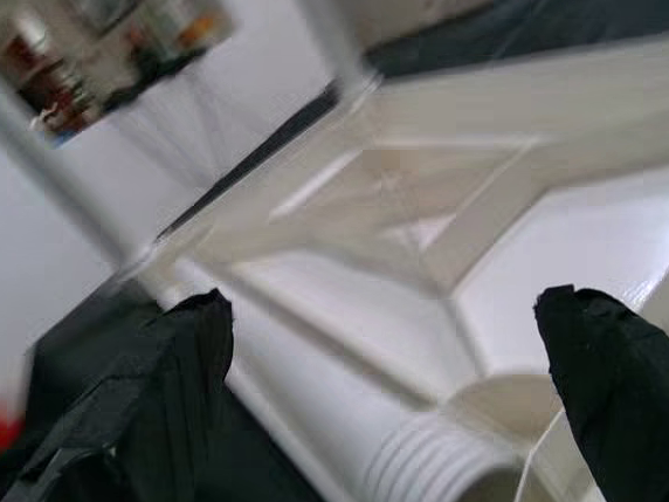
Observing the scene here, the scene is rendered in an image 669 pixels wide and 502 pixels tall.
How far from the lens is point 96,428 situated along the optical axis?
0.203 ft

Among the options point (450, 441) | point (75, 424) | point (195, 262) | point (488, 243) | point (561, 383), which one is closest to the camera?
point (75, 424)

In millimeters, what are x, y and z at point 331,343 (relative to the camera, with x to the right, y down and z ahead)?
(-2, 48, 246)

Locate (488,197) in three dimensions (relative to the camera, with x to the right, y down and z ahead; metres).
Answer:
(0.088, -0.031, 0.269)

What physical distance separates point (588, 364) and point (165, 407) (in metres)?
0.07

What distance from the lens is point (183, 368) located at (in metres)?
0.08

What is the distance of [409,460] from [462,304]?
100 mm

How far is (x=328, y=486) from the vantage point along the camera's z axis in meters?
0.19

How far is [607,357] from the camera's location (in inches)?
3.04

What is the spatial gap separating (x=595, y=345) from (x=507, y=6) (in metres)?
0.83

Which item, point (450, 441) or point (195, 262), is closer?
point (450, 441)

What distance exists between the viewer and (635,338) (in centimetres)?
7.5

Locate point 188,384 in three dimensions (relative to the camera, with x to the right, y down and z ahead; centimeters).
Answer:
(-2.5, 2.2, 7.9)

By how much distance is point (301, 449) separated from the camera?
0.20m

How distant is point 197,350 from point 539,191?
24.2 centimetres

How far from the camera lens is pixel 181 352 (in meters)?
0.08

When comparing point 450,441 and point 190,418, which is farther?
point 450,441

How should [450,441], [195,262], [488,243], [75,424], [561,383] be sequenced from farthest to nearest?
[195,262], [488,243], [450,441], [561,383], [75,424]

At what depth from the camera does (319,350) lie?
24.0 cm

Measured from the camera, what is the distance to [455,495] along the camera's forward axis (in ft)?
0.42

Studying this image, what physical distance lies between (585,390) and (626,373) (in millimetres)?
13

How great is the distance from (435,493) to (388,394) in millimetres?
61
